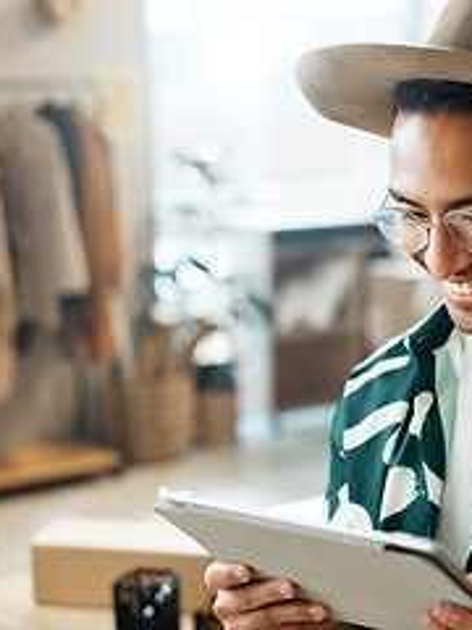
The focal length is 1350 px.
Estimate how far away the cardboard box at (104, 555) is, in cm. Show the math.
Edge pixels: (30, 550), (211, 561)
Physical size: about 29.3 cm
Size in pixels = sqrt((211 - 30)^2 + (561 - 550)^2) = 181 px
Distance = focal length * physical size / size in pixels = 1350 * 29.3 / 181 = 218.5 cm
